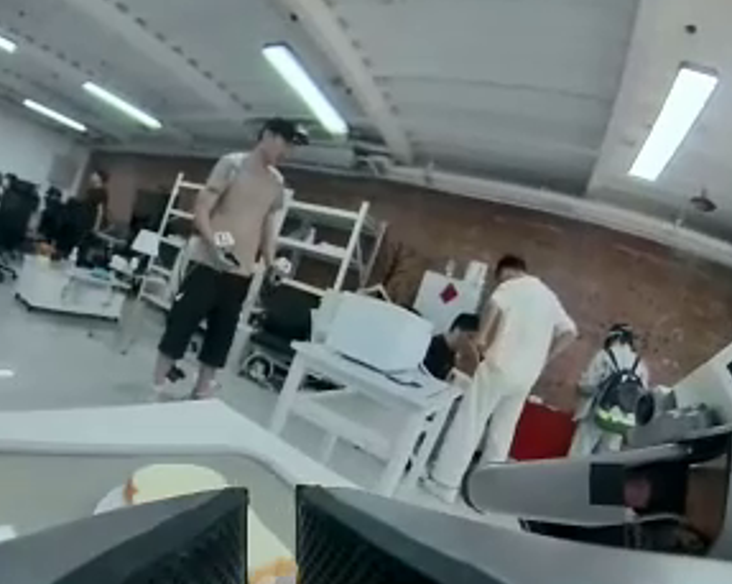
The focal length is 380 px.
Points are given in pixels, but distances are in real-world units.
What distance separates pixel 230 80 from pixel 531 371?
401.9 cm

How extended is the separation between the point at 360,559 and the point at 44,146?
6817mm

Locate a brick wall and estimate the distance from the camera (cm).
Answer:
(585, 286), 364.4 cm

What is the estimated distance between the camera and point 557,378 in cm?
356.6

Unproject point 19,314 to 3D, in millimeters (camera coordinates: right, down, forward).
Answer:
(-2858, 201, 2400)

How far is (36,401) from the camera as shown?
1485mm

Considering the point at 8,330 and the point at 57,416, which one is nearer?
the point at 57,416

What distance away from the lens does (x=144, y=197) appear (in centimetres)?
495.5

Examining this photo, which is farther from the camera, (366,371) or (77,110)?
(77,110)

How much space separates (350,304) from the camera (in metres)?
1.65

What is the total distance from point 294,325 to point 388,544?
3.76 metres

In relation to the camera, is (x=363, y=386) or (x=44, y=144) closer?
(x=363, y=386)

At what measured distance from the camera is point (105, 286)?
10.557 ft

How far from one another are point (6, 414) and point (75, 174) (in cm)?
656.1

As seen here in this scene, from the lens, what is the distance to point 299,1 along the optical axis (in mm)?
2131

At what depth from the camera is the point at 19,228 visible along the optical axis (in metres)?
3.36

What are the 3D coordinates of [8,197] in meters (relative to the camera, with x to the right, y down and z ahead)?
(-4.029, -1.133, 3.174)

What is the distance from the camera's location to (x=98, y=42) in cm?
320.1
